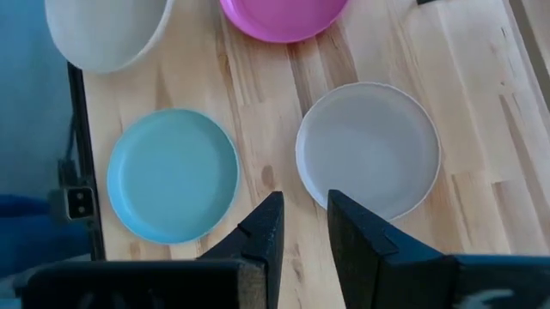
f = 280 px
Is the teal plate @ (173, 172) to the right of the pink plate @ (276, 21) or to the left of it, in the image? Left
Is the teal plate @ (173, 172) more than 360 millimetres wide from edge to edge? Answer yes or no. No
To place the teal plate @ (173, 172) at the pink plate @ (276, 21), would a person move it down or up in the picture? Up
